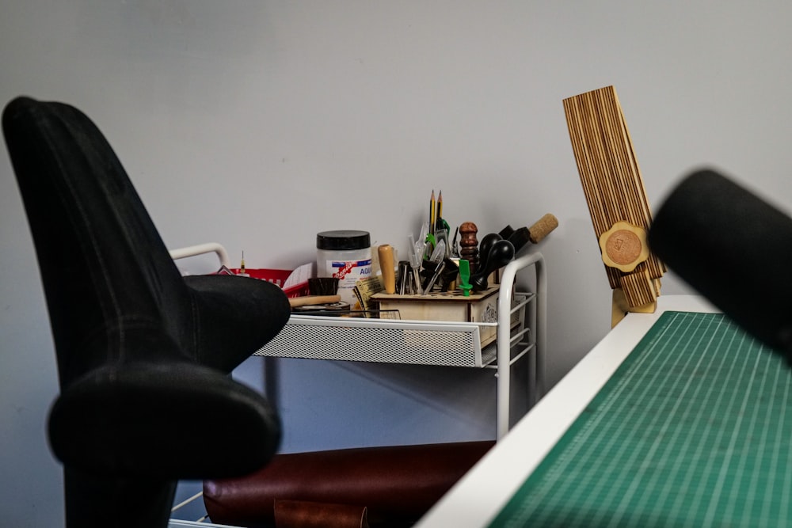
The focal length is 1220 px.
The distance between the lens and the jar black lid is 201 cm.
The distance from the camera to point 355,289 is 200 cm.
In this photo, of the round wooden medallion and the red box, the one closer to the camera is the round wooden medallion.
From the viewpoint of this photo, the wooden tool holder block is 188 cm away.
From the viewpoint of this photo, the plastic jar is 202 cm away.
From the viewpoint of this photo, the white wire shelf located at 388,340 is 189 cm away.
